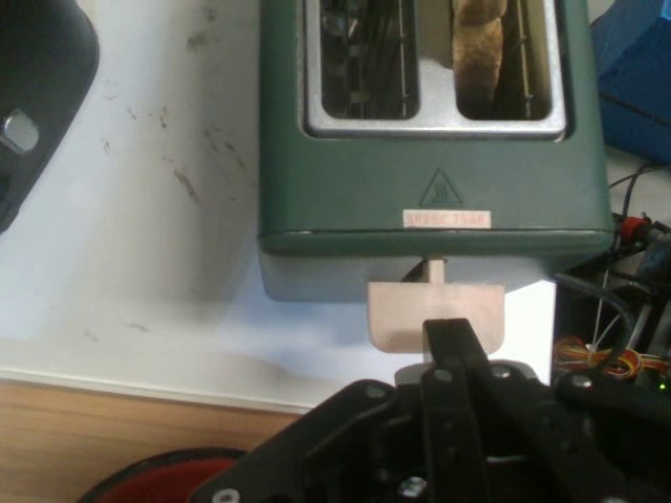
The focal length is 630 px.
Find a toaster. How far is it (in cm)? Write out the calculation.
Location: (432, 126)
Endpoints: (260, 150), (603, 150)
Span in the image = 603 - 260 = 343 px
Real span: about 12.2 cm
Depth = focal length * real span / span in the image = 630 * 12.2 / 343 = 22.4 cm
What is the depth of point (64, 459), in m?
0.336
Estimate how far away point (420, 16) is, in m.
0.231
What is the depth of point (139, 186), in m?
0.369
